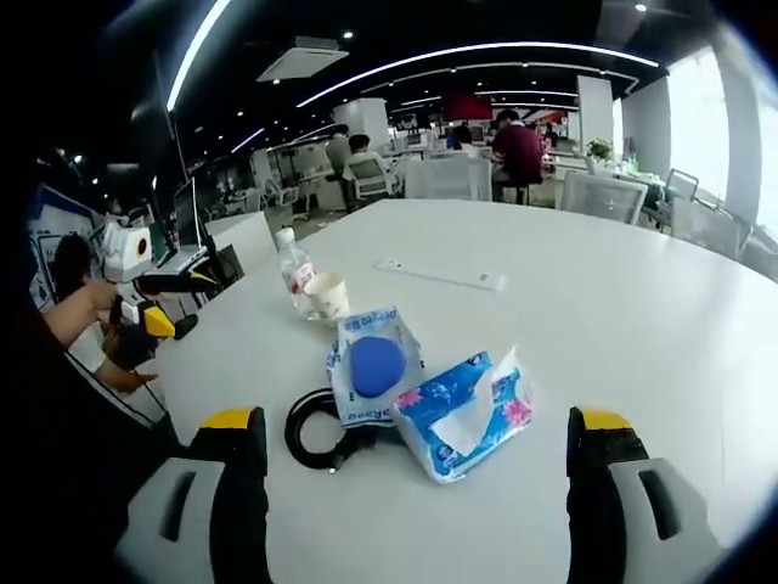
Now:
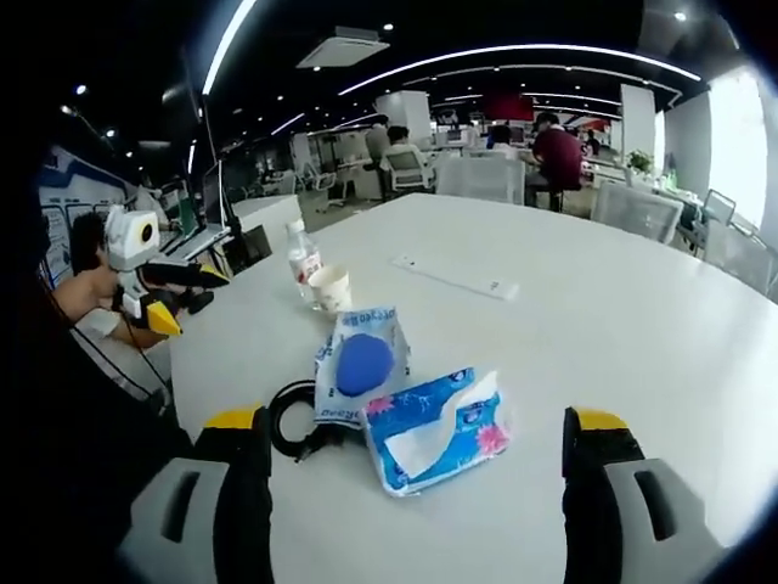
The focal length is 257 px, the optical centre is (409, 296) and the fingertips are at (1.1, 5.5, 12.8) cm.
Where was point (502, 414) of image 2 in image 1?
[522, 387]
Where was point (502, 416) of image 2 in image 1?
[523, 390]
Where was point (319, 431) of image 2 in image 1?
[348, 436]
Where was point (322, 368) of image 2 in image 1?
[335, 374]
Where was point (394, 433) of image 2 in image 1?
[436, 419]
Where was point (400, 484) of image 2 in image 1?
[446, 470]
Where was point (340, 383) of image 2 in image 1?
[358, 386]
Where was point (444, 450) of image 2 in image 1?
[487, 425]
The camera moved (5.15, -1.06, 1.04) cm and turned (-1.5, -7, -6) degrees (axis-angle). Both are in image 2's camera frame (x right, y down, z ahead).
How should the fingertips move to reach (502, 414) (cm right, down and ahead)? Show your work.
Match in image 1: (522, 387)
Lens distortion: noticeable, but triangulation still works here
Without the rotation = (522, 387) rotated by (1.5, 7, 6) degrees = (550, 398)
Disparity in x = 550 - 502 = 48 px
Pixels from centre = 550 - 409 = 141 px
Depth = (focal length * move right - pixels from centre * move ahead) / disparity = (257 * 5.15 - 141 * 1.04) / 48 = (1323.55 - 146.64) / 48 = 1176.91 / 48 = 24.5 cm
Right of the camera: about 10.1 cm
Down from the camera: about 12.9 cm
From the fingertips = (right, down, depth) - fingertips = (10.1, 12.9, 24.5) - (1.1, 5.5, 12.8) = (9.0, 7.4, 11.7) cm
Between the fingers? no
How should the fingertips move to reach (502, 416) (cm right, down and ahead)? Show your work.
Match in image 1: (523, 390)
Lens distortion: noticeable, but triangulation still works here
Without the rotation = (523, 390) rotated by (1.5, 7, 6) degrees = (550, 402)
Disparity in x = 550 - 502 = 48 px
Pixels from centre = 550 - 409 = 141 px
Depth = (focal length * move right - pixels from centre * move ahead) / disparity = (257 * 5.15 - 141 * 1.04) / 48 = (1323.55 - 146.64) / 48 = 1176.91 / 48 = 24.5 cm
Right of the camera: about 10.1 cm
Down from the camera: about 13.2 cm
From the fingertips = (right, down, depth) - fingertips = (10.1, 13.2, 24.5) - (1.1, 5.5, 12.8) = (9.0, 7.7, 11.7) cm
Between the fingers? no
